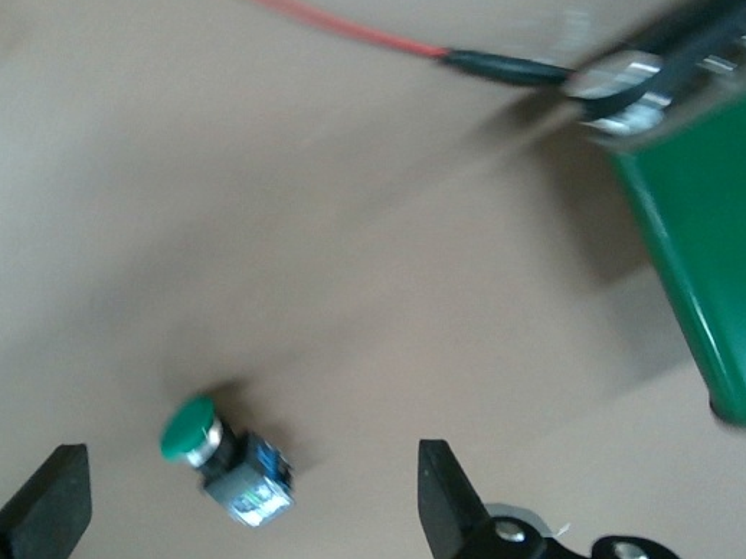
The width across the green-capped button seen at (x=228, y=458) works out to 4.1cm.
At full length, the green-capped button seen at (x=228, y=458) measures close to 8.2cm.
